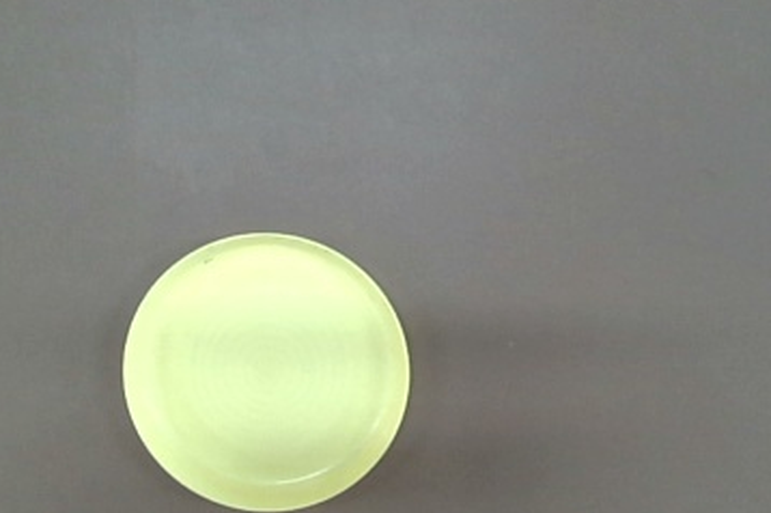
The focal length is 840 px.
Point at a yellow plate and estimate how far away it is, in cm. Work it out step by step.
Position in the image: (268, 371)
Endpoints: (123, 372), (410, 372)
Size in the image = 410 − 123 = 287 px
Physical size ≈ 18.8 cm
Distance from the camera = focal length × physical size ÷ size in the image = 840 × 18.8 ÷ 287 = 55.0 cm
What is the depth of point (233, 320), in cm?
55.2
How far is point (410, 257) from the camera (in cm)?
55.0
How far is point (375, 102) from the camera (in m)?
0.533
